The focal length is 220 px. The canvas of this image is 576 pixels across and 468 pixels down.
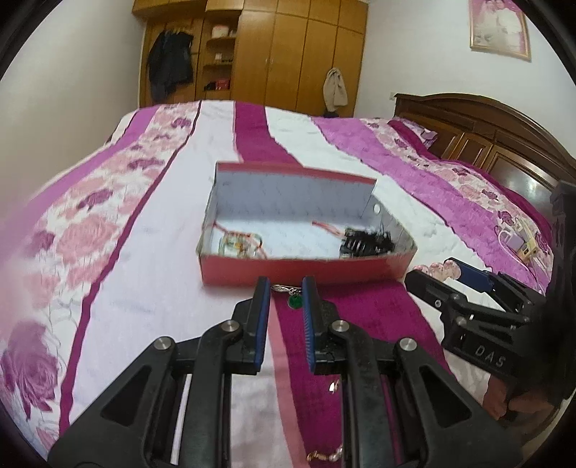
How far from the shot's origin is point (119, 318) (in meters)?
0.160

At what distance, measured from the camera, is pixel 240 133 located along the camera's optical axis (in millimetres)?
918

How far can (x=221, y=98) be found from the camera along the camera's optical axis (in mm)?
2258

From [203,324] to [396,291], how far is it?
227 millimetres

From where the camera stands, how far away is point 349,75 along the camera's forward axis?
2.208 m

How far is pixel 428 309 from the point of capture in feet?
0.730

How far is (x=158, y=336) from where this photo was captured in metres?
0.158

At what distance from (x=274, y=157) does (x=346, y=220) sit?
14.07 inches

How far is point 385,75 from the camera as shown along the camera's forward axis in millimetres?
1789

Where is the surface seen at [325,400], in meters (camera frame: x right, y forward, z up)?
(0.033, 0.138, -0.138)

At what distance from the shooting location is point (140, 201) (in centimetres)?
32.9

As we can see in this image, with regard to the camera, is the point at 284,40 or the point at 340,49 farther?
the point at 340,49

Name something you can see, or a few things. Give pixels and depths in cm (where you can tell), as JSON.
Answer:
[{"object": "pink box", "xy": [306, 269], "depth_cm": 22.2}, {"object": "wardrobe", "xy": [288, 54], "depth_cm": 195.5}, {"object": "red-corded bracelet", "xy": [239, 245]}, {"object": "gold chain", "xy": [323, 457]}, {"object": "headboard", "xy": [504, 144]}, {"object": "green bead", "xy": [294, 301], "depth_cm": 12.7}]

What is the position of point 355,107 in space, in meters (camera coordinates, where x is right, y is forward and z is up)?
(0.929, 2.446, 1.571)

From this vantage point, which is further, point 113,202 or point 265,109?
point 265,109

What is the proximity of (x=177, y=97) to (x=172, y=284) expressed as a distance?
10.118 feet

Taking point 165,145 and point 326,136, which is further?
point 326,136

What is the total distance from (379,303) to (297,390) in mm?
138
